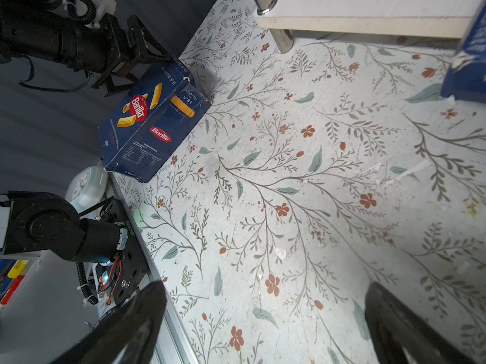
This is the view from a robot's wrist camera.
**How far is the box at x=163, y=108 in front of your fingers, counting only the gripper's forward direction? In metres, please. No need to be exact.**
0.28

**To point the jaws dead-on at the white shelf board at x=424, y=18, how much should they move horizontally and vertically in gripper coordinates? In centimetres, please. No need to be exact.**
right 12, then up 12

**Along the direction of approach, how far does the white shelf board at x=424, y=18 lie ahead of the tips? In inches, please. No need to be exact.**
5

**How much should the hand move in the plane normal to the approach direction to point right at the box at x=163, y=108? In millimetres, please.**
left 170, then up 36

